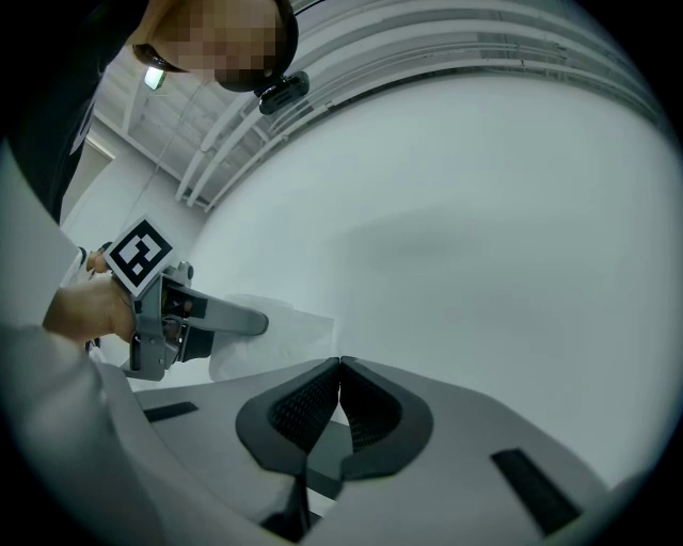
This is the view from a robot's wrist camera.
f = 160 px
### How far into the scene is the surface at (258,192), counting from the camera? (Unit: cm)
roughly 69.7 centimeters

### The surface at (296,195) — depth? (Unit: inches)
roughly 17.4 inches

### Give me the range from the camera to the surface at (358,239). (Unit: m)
roughly 0.252 meters

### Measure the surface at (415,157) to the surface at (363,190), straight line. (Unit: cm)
roughly 13.3 centimeters

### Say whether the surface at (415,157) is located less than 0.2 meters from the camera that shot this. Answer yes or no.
no

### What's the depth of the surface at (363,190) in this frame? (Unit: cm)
roughly 29.9 centimeters

